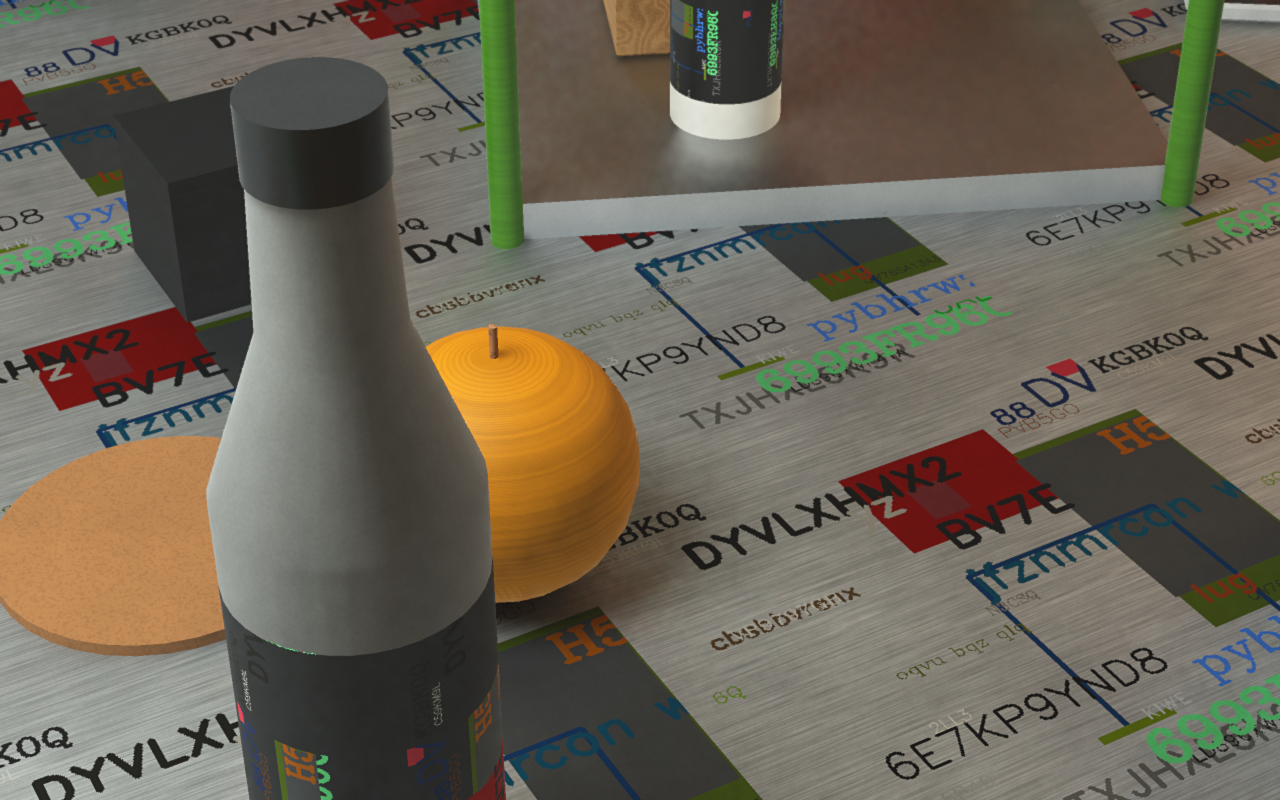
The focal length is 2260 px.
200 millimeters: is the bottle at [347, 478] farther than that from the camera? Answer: Yes
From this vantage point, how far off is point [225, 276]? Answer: About 786 millimeters
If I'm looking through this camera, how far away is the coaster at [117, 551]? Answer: About 678 millimeters
